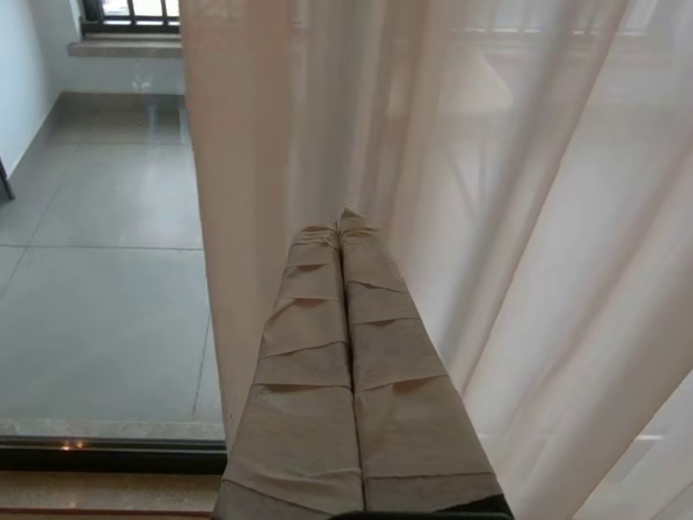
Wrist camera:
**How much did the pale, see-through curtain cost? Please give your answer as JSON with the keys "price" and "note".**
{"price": null, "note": "The photo doesn't show what the curtain cost."}

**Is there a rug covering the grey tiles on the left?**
No, the tiles are bare.

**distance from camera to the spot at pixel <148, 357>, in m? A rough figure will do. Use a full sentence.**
The camera's distance to the spot at pixel <148, 357> comes out to 1.3m.

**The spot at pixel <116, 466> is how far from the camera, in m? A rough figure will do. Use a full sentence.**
The spot at pixel <116, 466> appears at a camera distance of 1.1m.

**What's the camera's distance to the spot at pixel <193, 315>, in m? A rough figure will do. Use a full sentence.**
Relative to the camera, the spot at pixel <193, 315> sits at a depth of 1.4m.

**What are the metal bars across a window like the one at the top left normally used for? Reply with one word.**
Security

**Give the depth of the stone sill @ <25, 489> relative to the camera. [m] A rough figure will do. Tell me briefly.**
The depth of the stone sill @ <25, 489> is 1.1m.

